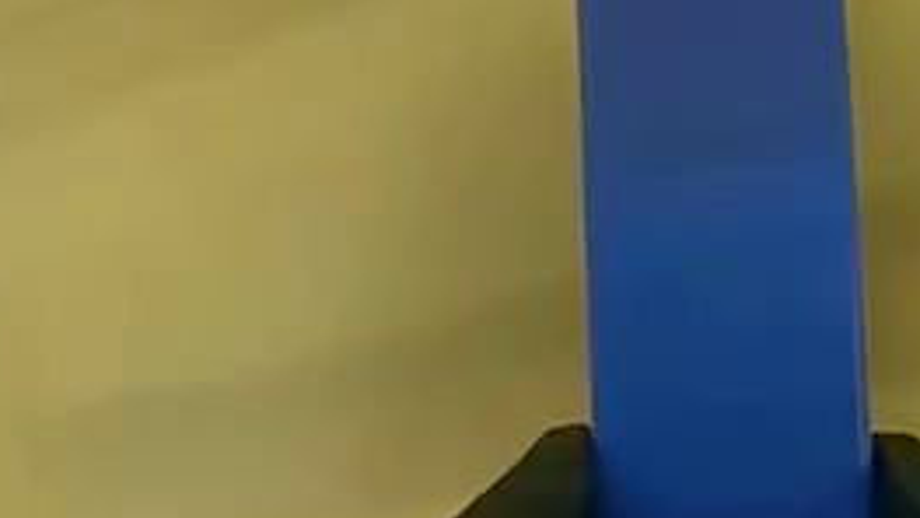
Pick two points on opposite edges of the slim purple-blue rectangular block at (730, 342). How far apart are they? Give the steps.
True size ≈ 2.3 cm
Edge pixels: (593, 350), (862, 336)
Size in pixels = √((862 − 593)² + (350 − 336)²) = 269 px
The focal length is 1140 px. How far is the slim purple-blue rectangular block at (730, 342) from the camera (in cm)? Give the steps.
Distance from the camera = focal length × true size / size in pixels = 1140 × 2.3 / 269 = 9.7 cm
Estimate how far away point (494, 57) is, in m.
0.122
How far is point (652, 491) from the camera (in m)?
0.095
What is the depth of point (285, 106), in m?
0.127
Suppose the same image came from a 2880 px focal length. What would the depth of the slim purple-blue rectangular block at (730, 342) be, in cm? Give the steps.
Distance from the camera = focal length × true size / size in pixels = 2880 × 2.3 / 269 = 24.6 cm
